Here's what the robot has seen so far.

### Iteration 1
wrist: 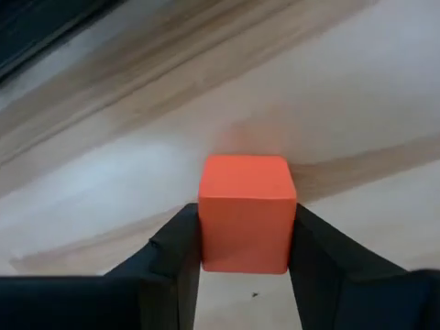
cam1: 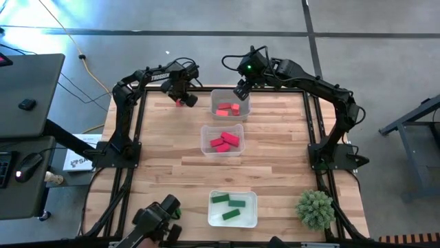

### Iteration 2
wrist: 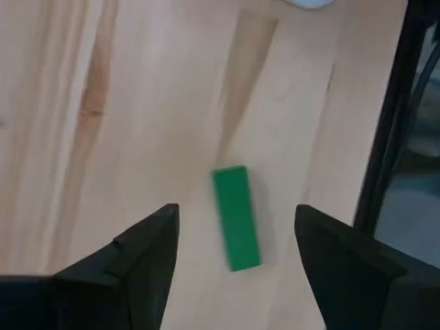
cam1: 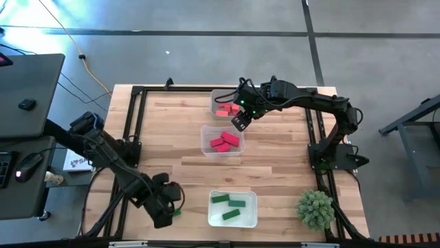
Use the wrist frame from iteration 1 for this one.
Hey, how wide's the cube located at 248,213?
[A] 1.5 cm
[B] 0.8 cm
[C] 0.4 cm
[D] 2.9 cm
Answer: [D]
